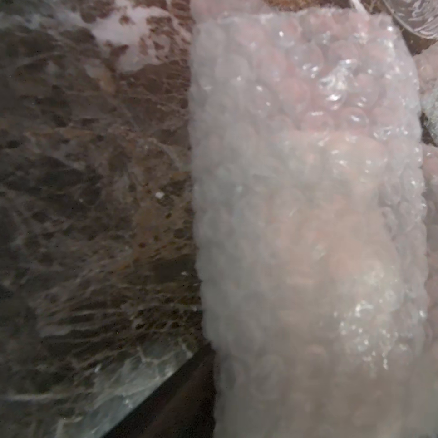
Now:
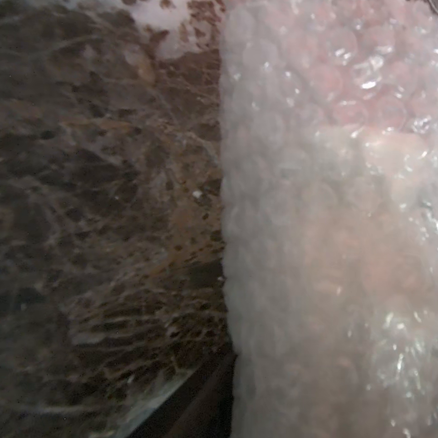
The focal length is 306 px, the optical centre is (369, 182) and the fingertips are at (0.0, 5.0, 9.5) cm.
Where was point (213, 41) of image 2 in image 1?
[172, 53]
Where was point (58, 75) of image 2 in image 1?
[22, 89]
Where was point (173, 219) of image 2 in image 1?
[136, 218]
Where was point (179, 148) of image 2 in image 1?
[141, 153]
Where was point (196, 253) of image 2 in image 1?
[159, 250]
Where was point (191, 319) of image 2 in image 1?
[156, 312]
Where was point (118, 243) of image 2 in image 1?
[83, 242]
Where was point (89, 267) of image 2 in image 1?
[55, 264]
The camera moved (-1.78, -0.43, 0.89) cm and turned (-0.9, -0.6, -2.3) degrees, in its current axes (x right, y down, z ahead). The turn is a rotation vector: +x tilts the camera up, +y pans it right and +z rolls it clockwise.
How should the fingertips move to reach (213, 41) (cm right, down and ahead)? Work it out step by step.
In image 1: (172, 53)
Lens distortion: small
Corrected for the turn = (172, 53) rotated by (0.9, 0.6, 2.3) degrees = (181, 40)
Parallax in x = 181 − 213 = -32 px
Pixels from centre = 181 − 369 = -188 px
Depth = (focal length × move right − pixels from centre × move ahead) / parallax = (306 × (-1.78) − (-188) × 0.89) / (-32) = (-544.68 − (-167.32)) / (-32) = -377.36 / (-32) = 11.8 cm
Right of the camera ≈ -6.0 cm
Down from the camera ≈ -5.1 cm
From the fingertips = (right, down, depth) − fingertips = (-6.0, -5.1, 11.8) − (0.0, 5.0, 9.5) = (-6.0, -10.1, 2.3) cm
Would closing now pinch that exact spot? no
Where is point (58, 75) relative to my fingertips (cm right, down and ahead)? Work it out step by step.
In image 1: (22, 89)
Lens distortion: small
Corrected for the turn = (22, 89) rotated by (0.9, 0.6, 2.3) degrees = (32, 71)
Parallax in x = 32 − 58 = -26 px
Pixels from centre = 32 − 369 = -337 px
Depth = (focal length × move right − pixels from centre × move ahead) / parallax = (306 × (-1.78) − (-337) × 0.89) / (-26) = (-544.68 − (-299.93)) / (-26) = -244.75 / (-26) = 9.4 cm
Right of the camera ≈ -9.6 cm
Down from the camera ≈ -3.1 cm
From the fingertips = (right, down, depth) − fingertips = (-9.6, -3.1, 9.4) − (0.0, 5.0, 9.5) = (-9.6, -8.1, -0.1) cm
Would closing now pinch that exact spot? no
